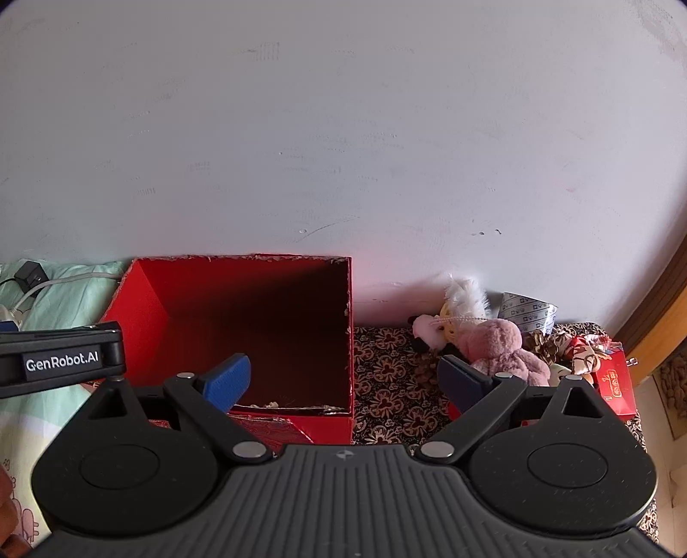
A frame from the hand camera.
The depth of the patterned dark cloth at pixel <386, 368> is 420 millimeters.
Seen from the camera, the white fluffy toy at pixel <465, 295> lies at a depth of 381 millimeters.
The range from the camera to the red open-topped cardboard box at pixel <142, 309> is 394 millimeters.
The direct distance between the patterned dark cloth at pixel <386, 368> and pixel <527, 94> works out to 378 millimeters.
